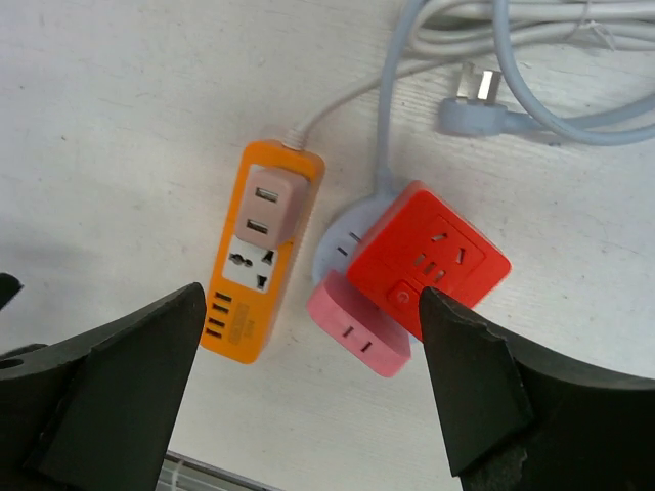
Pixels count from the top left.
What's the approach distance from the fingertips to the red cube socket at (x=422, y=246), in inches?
1.7 in.
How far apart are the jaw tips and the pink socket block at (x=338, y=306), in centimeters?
6.4 cm.
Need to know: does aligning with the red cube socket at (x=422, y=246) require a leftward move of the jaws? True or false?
False.
